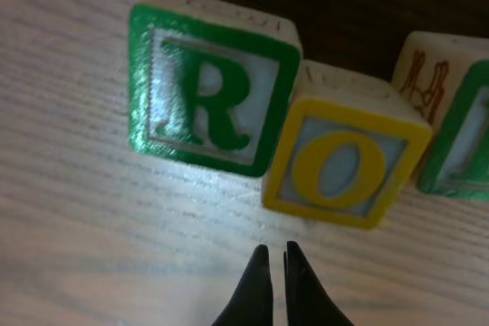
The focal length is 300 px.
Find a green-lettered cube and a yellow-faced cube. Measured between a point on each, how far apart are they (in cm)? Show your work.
Green-lettered cube: pixel (215, 50), depth ~ 5.0 cm
Yellow-faced cube: pixel (356, 135), depth ~ 5.7 cm
Gap in the image plane ~ 3.0 cm
Depth gap = 5.7 - 5.0 = 0.7 cm
Distance = sqrt(gap in the image plane**2 + depth gap**2) = sqrt(3.0**2 + 0.7**2) = 3.1 cm
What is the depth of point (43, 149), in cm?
9.9
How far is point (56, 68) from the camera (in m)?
0.084
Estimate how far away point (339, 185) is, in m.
0.064
